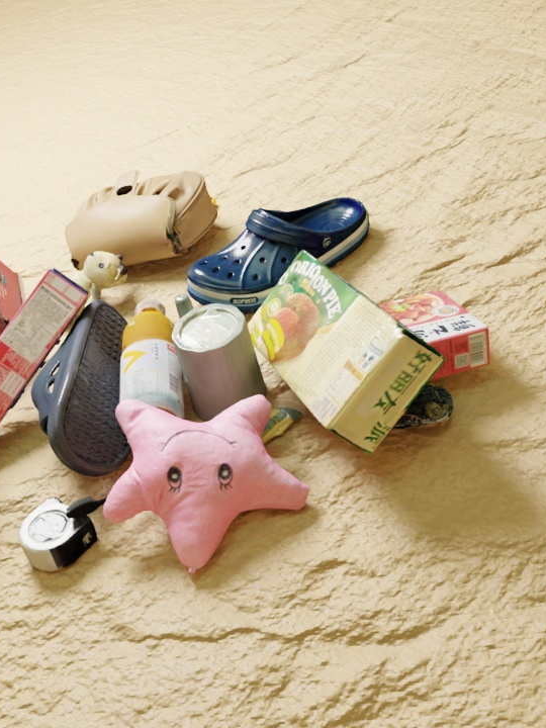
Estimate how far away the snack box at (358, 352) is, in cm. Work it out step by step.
Opposite edges: (263, 302), (407, 410)
Actual size: about 17.9 cm
Size in pixels = sqrt((407 - 263)^2 + (410 - 302)^2) = 180 px
Focal length: about 930 px
Distance = focal length * actual size / size in pixels = 930 * 17.9 / 180 = 92.5 cm
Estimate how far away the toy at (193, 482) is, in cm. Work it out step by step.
Opposite edges: (106, 496), (309, 495)
Actual size: about 19.2 cm
Size in pixels = sqrt((309 - 106)^2 + (496 - 495)^2) = 203 px
Distance = focal length * actual size / size in pixels = 930 * 19.2 / 203 = 88.0 cm
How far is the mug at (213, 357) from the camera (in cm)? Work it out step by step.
Opposite edges: (180, 294), (217, 415)
Actual size: about 13.6 cm
Size in pixels = sqrt((217 - 180)^2 + (415 - 294)^2) = 127 px
Distance = focal length * actual size / size in pixels = 930 * 13.6 / 127 = 99.6 cm
